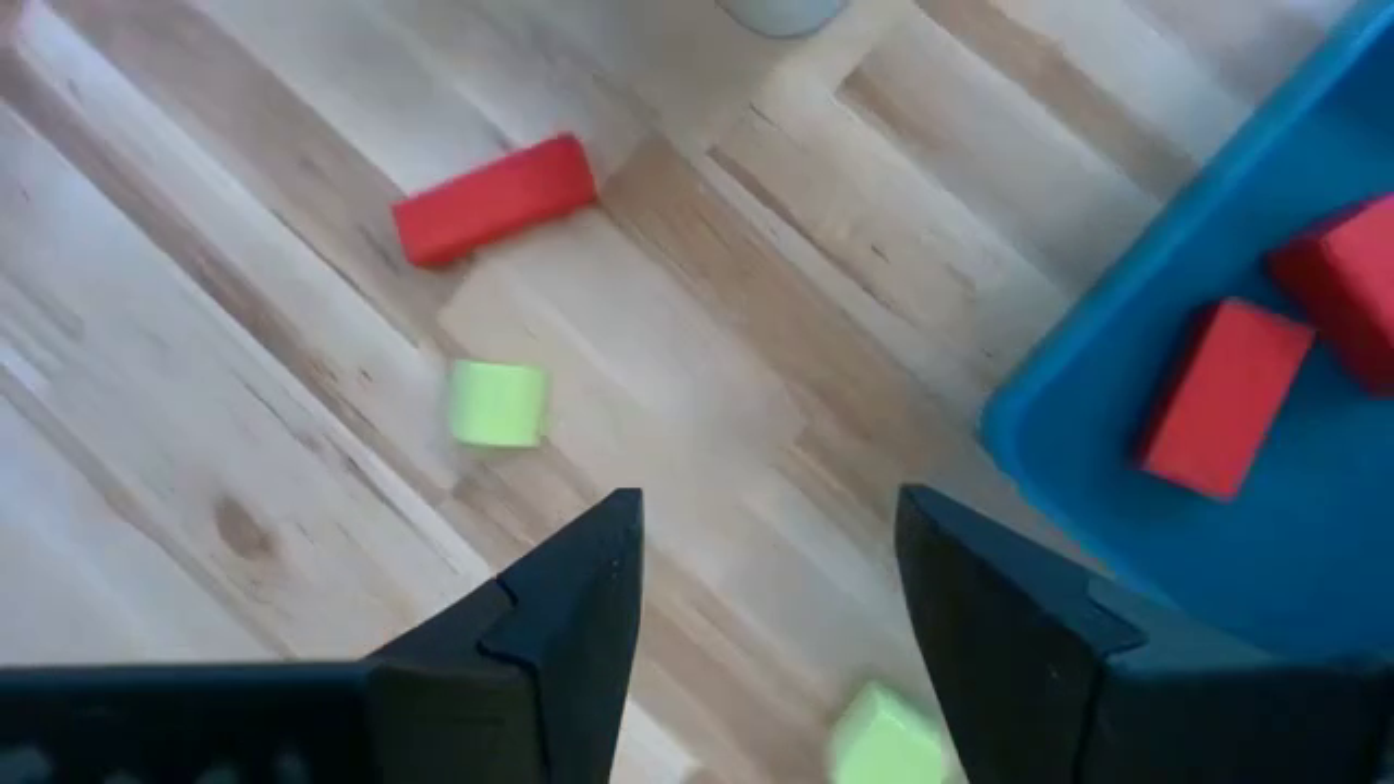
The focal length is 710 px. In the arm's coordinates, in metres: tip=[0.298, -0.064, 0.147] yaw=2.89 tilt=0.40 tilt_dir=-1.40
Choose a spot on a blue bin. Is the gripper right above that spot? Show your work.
Blue bin: at (1270, 562)
Going straight down, the gripper lands at: (810, 446)
Gap right in the picture ≈ 0.161 m
Gap up in the picture ≈ -0.039 m
Picture right, in the arm's axes = (cos(yaw), sin(yaw)) = (cos(2.89), sin(2.89)) = (-0.969, 0.249)
Picture up, in the arm's axes = (-sin(yaw), cos(yaw)) = (-0.249, -0.969)
Move = gap right × picture right + gap up × picture up = 0.161 × (-0.969, 0.249) + (-0.039) × (-0.249, -0.969) = (-0.146, 0.078) m
New position = tip + move = (0.298, -0.064) + (-0.146, 0.078) = (0.152, 0.014) m
Distance to move = √((-0.146)² + 0.078²) = 0.166 m
Lined up (within 0.02 m)? 0.166 ≥ 0.02, so no
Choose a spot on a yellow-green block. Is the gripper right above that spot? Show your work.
Yellow-green block: at (495, 390)
Going straight down, the gripper lands at: (810, 446)
Gap right in the picture ≈ -0.116 m
Gap up in the picture ≈ 0.021 m
Picture right, in the arm's axes = (cos(yaw), sin(yaw)) = (cos(2.89), sin(2.89)) = (-0.969, 0.249)
Picture up, in the arm's axes = (-sin(yaw), cos(yaw)) = (-0.249, -0.969)
Move = gap right × picture right + gap up × picture up = -0.116 × (-0.969, 0.249) + 0.021 × (-0.249, -0.969) = (0.107, -0.049) m
New position = tip + move = (0.298, -0.064) + (0.107, -0.049) = (0.405, -0.113) m
Distance to move = √(0.107² + (-0.049)²) = 0.118 m
Lined up (within 0.02 m)? 0.118 ≥ 0.02, so no
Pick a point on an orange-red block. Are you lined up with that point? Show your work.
Orange-red block: at (1334, 268)
Going straight down, the gripper lands at: (810, 446)
Gap right in the picture ≈ 0.159 m
Gap up in the picture ≈ 0.059 m
Picture right, in the arm's axes = (cos(yaw), sin(yaw)) = (cos(2.89), sin(2.89)) = (-0.969, 0.249)
Picture up, in the arm's axes = (-sin(yaw), cos(yaw)) = (-0.249, -0.969)
Move = gap right × picture right + gap up × picture up = 0.159 × (-0.969, 0.249) + 0.059 × (-0.249, -0.969) = (-0.169, -0.018) m
New position = tip + move = (0.298, -0.064) + (-0.169, -0.018) = (0.129, -0.082) m
Distance to move = √((-0.169)² + (-0.018)²) = 0.170 m
Lined up (within 0.02 m)? 0.170 ≥ 0.02, so no
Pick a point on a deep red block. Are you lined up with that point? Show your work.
Deep red block: at (534, 186)
Going straight down, the gripper lands at: (810, 446)
Gap right in the picture ≈ -0.102 m
Gap up in the picture ≈ 0.097 m
Picture right, in the arm's axes = (cos(yaw), sin(yaw)) = (cos(2.89), sin(2.89)) = (-0.969, 0.249)
Picture up, in the arm's axes = (-sin(yaw), cos(yaw)) = (-0.249, -0.969)
Move = gap right × picture right + gap up × picture up = -0.102 × (-0.969, 0.249) + 0.097 × (-0.249, -0.969) = (0.075, -0.119) m
New position = tip + move = (0.298, -0.064) + (0.075, -0.119) = (0.373, -0.183) m
Distance to move = √(0.075² + (-0.119)²) = 0.141 m
Lined up (within 0.02 m)? 0.141 ≥ 0.02, so no
